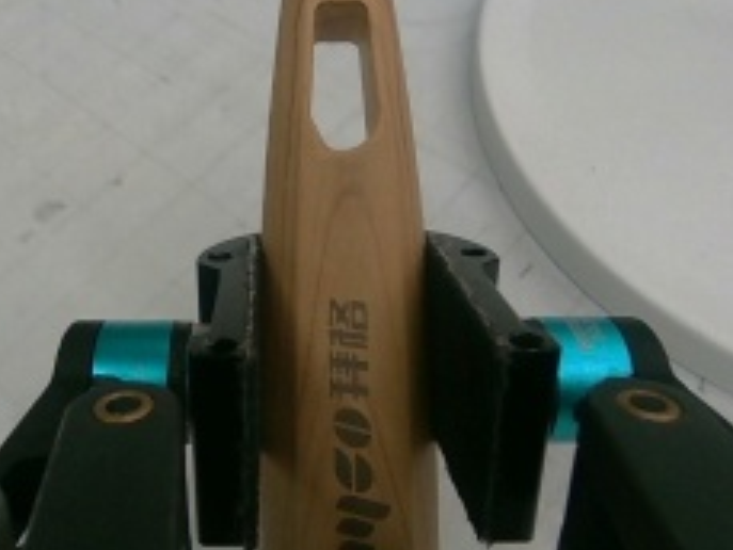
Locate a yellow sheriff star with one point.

not found

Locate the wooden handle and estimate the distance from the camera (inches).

[344, 282], 3.6 inches

